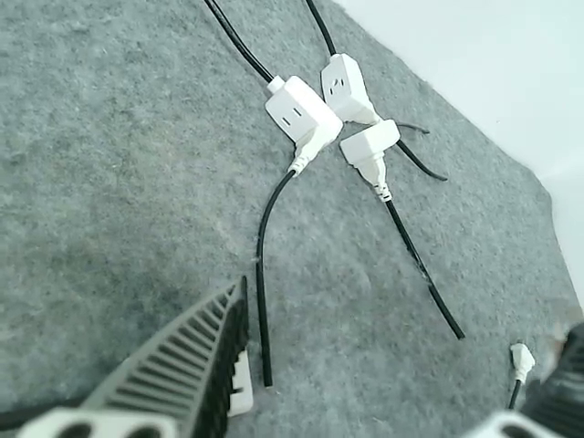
<question>What depth would a depth sensor at the camera report for the grey table located at (110, 182)?
1. 0.802 m
2. 0.187 m
3. 0.304 m
4. 0.494 m</question>
<answer>2</answer>
<question>What depth would a depth sensor at the camera report for point (463, 297)?
1. 0.374 m
2. 0.241 m
3. 0.902 m
4. 0.581 m</question>
<answer>1</answer>
<question>What depth would a depth sensor at the camera report for point (194, 353)?
1. 0.426 m
2. 0.194 m
3. 0.088 m
4. 0.040 m</question>
<answer>3</answer>
<question>What depth would a depth sensor at the camera report for point (167, 341)?
1. 0.062 m
2. 0.091 m
3. 0.042 m
4. 0.029 m</question>
<answer>2</answer>
<question>What depth would a depth sensor at the camera report for point (477, 321)?
1. 0.374 m
2. 0.181 m
3. 0.042 m
4. 0.087 m</question>
<answer>1</answer>
<question>What depth would a depth sensor at the camera report for point (11, 409)?
1. 0.244 m
2. 0.133 m</question>
<answer>2</answer>
<question>Estimate the camera's range to point (167, 66).
1. 0.051 m
2. 0.240 m
3. 0.143 m
4. 0.086 m</question>
<answer>2</answer>
<question>How far is it from the grey table located at (110, 182) over to point (11, 409)?
1. 0.051 m
2. 0.027 m
3. 0.182 m
4. 0.096 m</question>
<answer>4</answer>
